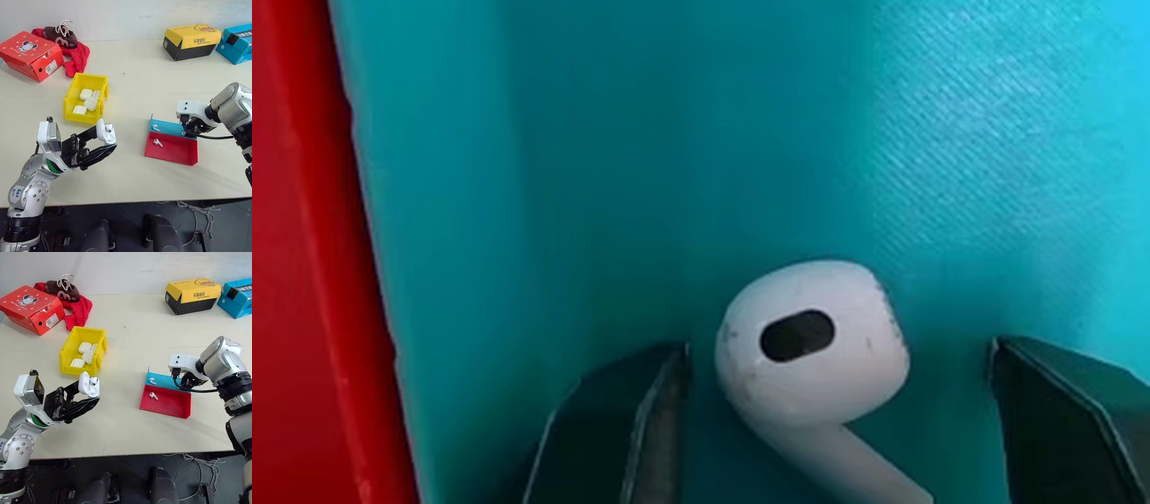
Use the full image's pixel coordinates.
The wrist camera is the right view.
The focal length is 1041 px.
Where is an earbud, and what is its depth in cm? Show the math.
Location: (811, 362)
Edge pixels: (795, 264), (836, 498)
Span in pixels = √((836 − 795)² + (498 − 264)²) = 238 px
Real span ≈ 2.2 cm
Distance = focal length × real span / span in pixels = 1041 × 2.2 / 238 = 9.6 cm
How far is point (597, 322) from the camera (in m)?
0.098
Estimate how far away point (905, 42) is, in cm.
9.0
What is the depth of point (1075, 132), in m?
0.095
